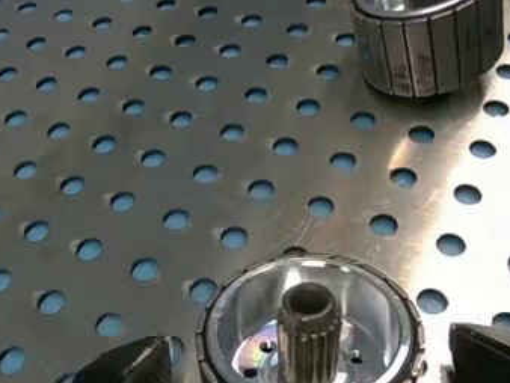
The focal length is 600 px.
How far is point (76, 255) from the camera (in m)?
0.137
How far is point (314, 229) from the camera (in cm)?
13.7
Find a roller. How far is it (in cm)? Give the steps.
Location: (313, 371)
Edge pixels: (202, 377), (417, 377)
Span in the image = 417 − 202 = 215 px
Physical span ≈ 3.3 cm
Distance from the camera = focal length × physical span ÷ span in the image = 600 × 3.3 ÷ 215 = 9.2 cm
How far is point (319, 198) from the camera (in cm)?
14.3
